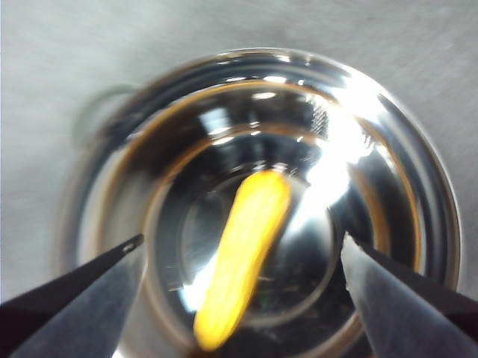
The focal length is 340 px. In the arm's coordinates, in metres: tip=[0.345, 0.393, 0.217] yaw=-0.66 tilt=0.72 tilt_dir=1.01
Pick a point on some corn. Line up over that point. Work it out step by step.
Corn: pixel (258, 212)
Where the gripper would land: (256, 267)
Gap right in the image ~ 0.001 m
Gap up in the image ~ 0.038 m
Image right, in the arm's axes = (cos(yaw), sin(yaw)) = (cos(-0.66), sin(-0.66)) = (0.790, -0.613)
Image up, in the arm's axes = (-sin(yaw), cos(yaw)) = (0.613, 0.790)
Move = gap right * image right + gap up * image up = 0.001 * (0.790, -0.613) + 0.038 * (0.613, 0.790) = (0.024, 0.029) m
New position = tip + move = (0.345, 0.393) + (0.024, 0.029) = (0.369, 0.422) m
Distance to move = sqrt(0.024**2 + 0.029**2) = 0.038 m
Lined up to begin with (within 0.02 m)? 0.038 >= 0.02, so no
